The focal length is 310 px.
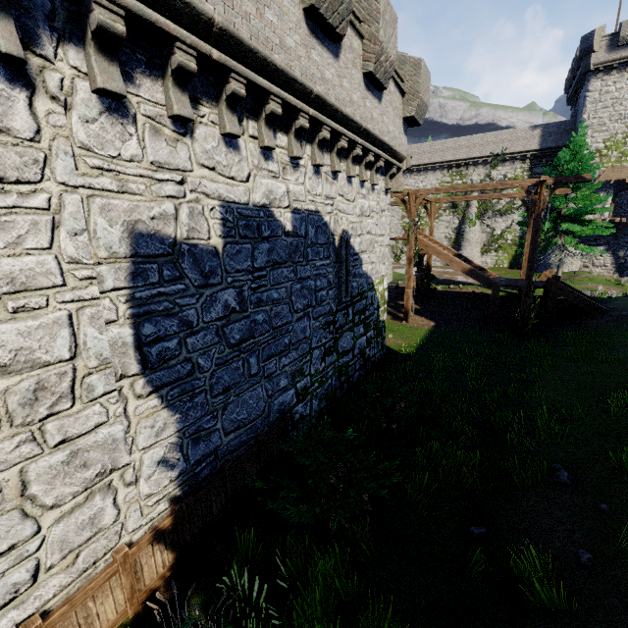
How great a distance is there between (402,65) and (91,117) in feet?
39.1

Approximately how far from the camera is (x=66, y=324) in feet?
12.3

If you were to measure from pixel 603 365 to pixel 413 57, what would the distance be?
12863 millimetres

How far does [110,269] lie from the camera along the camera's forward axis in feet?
13.5

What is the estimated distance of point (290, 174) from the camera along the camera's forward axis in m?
7.20

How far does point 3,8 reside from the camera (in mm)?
2926

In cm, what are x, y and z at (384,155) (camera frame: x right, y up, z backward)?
(242, 548, -1085)

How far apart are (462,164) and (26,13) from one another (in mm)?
45759

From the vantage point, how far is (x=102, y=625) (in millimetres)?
4367

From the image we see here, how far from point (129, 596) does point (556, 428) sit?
9.64 metres

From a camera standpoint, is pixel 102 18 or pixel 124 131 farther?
pixel 124 131

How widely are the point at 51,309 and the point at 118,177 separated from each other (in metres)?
1.85

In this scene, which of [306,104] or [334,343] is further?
[334,343]

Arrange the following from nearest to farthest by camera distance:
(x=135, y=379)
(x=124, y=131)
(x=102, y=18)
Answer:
1. (x=102, y=18)
2. (x=124, y=131)
3. (x=135, y=379)

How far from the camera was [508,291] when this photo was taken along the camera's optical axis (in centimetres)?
2230

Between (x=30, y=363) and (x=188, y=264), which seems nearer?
(x=30, y=363)

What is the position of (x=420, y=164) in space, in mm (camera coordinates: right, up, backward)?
(14368, 20194, -42375)

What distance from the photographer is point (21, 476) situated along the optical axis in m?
3.53

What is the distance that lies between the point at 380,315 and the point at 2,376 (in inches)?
476

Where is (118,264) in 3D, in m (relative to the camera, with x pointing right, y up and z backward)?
(-2.62, 0.66, -4.20)

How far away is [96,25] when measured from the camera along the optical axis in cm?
343

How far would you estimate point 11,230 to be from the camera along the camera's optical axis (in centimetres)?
324

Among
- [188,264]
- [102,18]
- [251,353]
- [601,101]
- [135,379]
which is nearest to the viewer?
[102,18]
